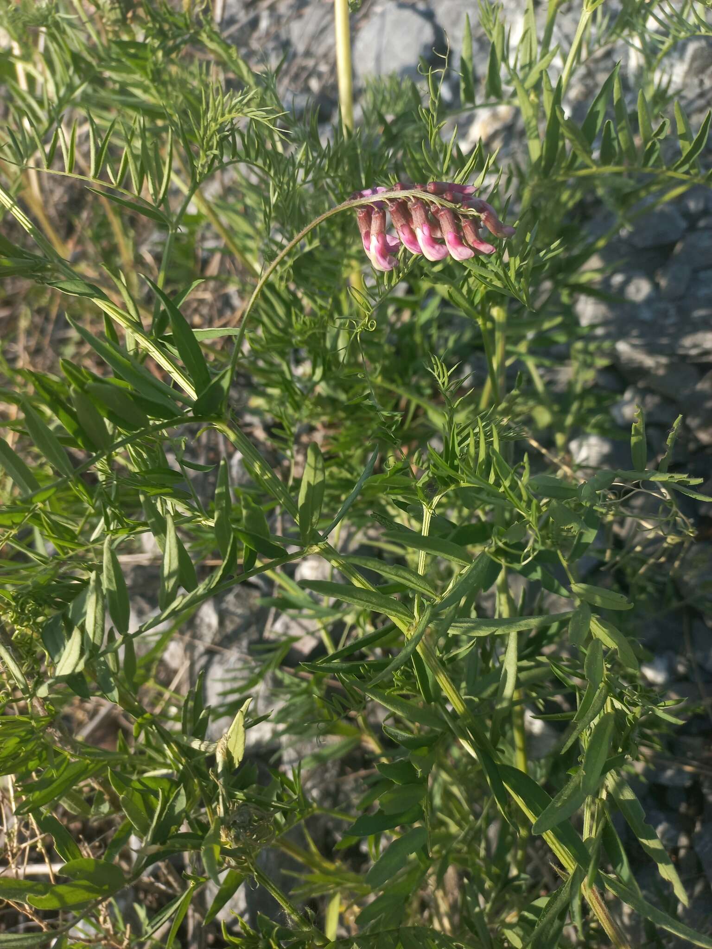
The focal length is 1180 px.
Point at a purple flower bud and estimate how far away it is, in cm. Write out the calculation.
Position in the image: (381, 243)
Opposite edges: (377, 208), (384, 269)
Apparent size = sqrt((384 - 377)^2 + (269 - 208)^2) = 61 px
Actual size ≈ 1.4 cm
Depth = focal length * actual size / apparent size = 1180 * 1.4 / 61 = 27.1 cm
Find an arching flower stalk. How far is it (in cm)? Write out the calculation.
Position in the image: (427, 223)
Opposite edges: (359, 225), (511, 227)
Apparent size = sqrt((511 - 359)^2 + (227 - 225)^2) = 152 px
Actual size ≈ 3.3 cm
Depth = focal length * actual size / apparent size = 1180 * 3.3 / 152 = 25.6 cm
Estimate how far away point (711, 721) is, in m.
0.376
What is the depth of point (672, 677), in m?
0.391
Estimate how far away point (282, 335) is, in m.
0.382
